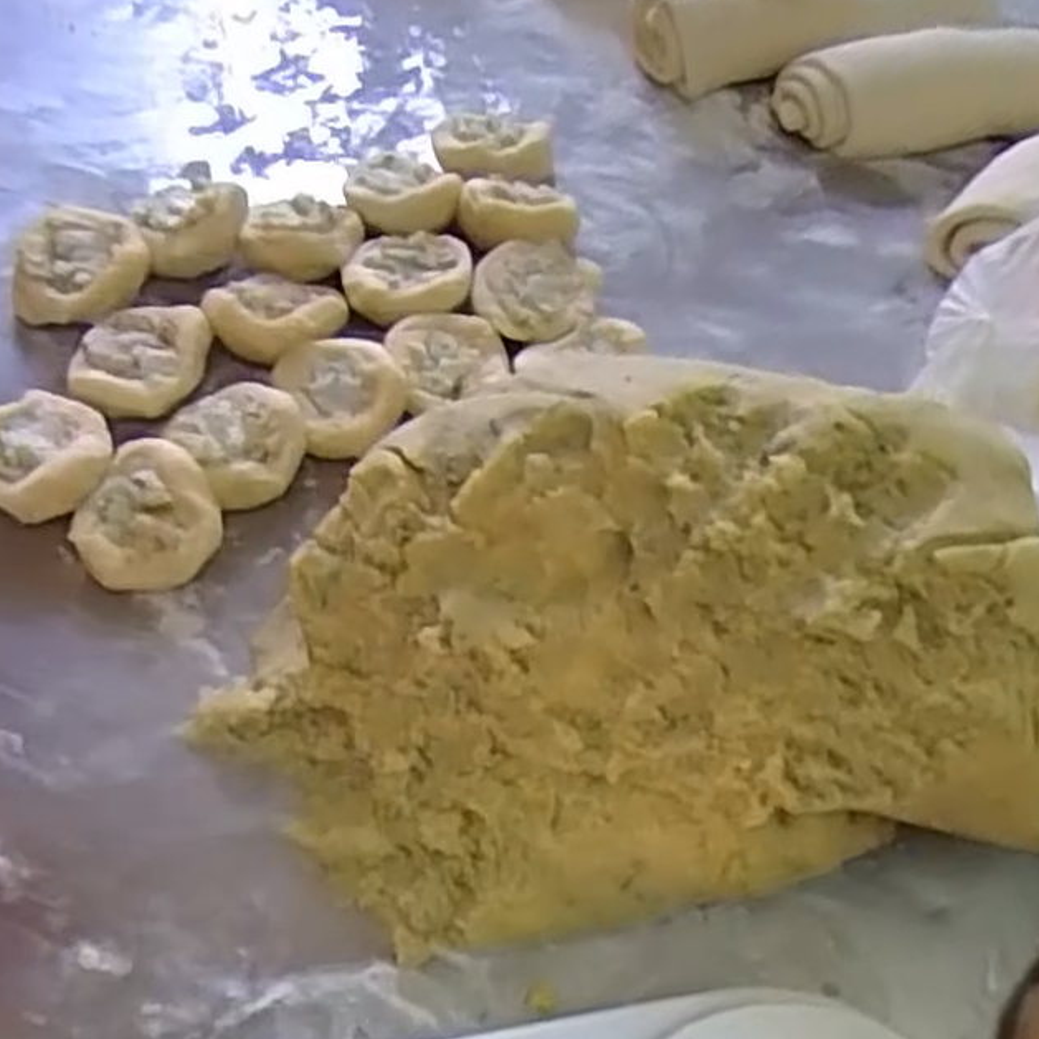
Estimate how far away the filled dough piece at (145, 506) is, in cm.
42.3
